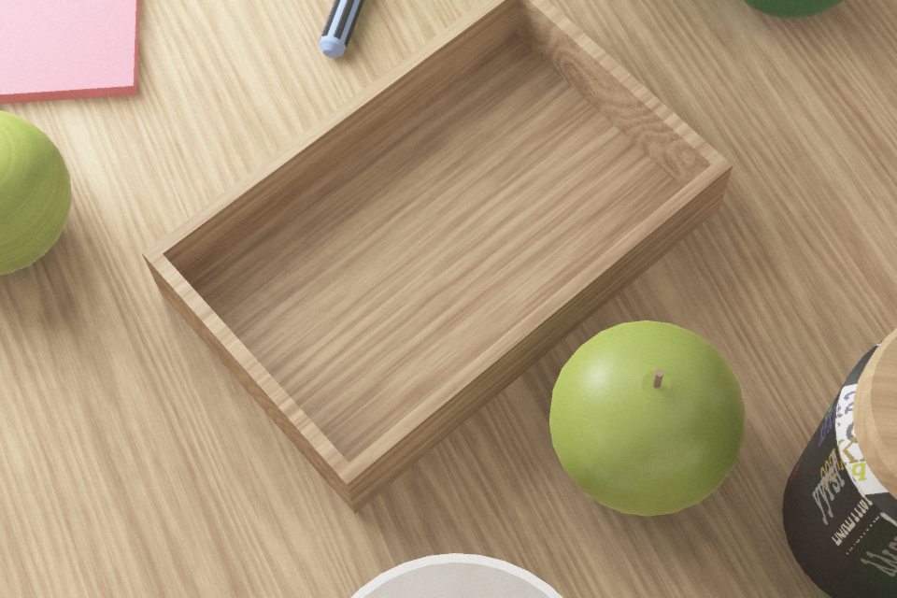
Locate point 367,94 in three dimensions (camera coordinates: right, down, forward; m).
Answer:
(-0.030, -0.076, 0.546)

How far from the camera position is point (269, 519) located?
1.678ft

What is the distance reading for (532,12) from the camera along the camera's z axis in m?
0.567

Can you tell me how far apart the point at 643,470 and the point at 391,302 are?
12.7cm

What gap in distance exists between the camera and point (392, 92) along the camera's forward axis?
0.553 meters

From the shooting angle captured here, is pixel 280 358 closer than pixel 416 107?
Yes

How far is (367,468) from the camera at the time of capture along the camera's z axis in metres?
0.485

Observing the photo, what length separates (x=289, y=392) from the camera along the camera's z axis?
0.528 m

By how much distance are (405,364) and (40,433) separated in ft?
0.441

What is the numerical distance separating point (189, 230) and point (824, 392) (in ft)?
0.776

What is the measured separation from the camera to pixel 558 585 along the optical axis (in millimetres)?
499

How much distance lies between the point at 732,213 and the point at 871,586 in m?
0.160

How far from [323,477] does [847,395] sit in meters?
0.188

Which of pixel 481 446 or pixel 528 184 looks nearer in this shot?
pixel 481 446

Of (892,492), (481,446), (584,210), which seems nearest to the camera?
(892,492)

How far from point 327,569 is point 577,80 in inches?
8.41

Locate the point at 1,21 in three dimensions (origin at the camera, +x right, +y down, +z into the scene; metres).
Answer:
(-0.183, -0.113, 0.597)

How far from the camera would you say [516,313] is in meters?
0.540

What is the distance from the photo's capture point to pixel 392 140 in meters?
0.573

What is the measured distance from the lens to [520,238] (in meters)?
0.553

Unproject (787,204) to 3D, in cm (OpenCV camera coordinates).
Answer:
(13.0, -3.6, 56.0)

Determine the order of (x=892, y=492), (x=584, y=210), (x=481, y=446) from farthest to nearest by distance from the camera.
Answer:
(x=584, y=210) > (x=481, y=446) > (x=892, y=492)
